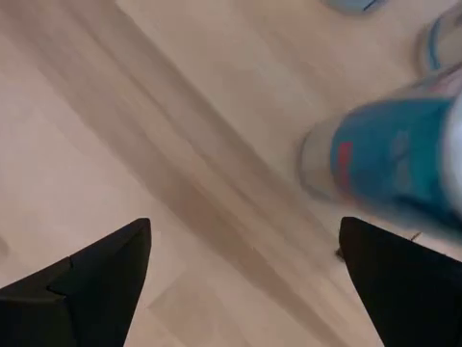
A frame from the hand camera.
Question: how far is the teal can seen at (x=396, y=159) off the gripper line vertically in the hand cam
a) 24 mm up
b) 24 mm down
Answer: a)

Question: Sideways distance, fingertips to the teal can seen at (x=396, y=159)?
a) 48 mm to the left
b) 48 mm to the right
Answer: b)

Question: Quick one: depth of the teal can seen at (x=396, y=159)?
a) 56 mm
b) 192 mm
c) 103 mm
d) 356 mm
Answer: c)

